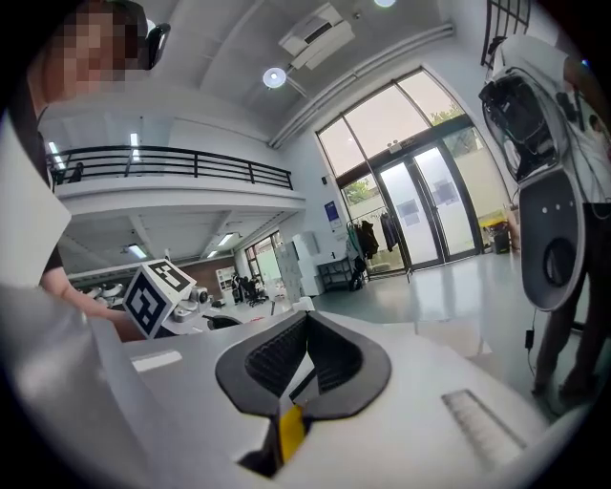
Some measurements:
<question>how far is pixel (x=213, y=244) from pixel (x=287, y=269) in real life
Round it.</question>
<answer>2.7 metres.</answer>
<question>Depth reading at pixel (x=265, y=231)? Round it.</question>
<answer>5.5 metres.</answer>
<question>Measure how far pixel (x=265, y=231) and pixel (x=201, y=250) are from each other. Round it.</question>
<answer>3.1 metres.</answer>
<question>How far away does pixel (x=287, y=269) sit from the point where this was shot? Round it.</question>
<answer>4.3 metres.</answer>
<question>Given pixel (x=201, y=250) and pixel (x=277, y=164), return the one closer to the camera.</question>
<answer>Pixel (x=277, y=164).</answer>
<question>Depth to pixel (x=213, y=244), please. Round it.</question>
<answer>4.4 metres.</answer>
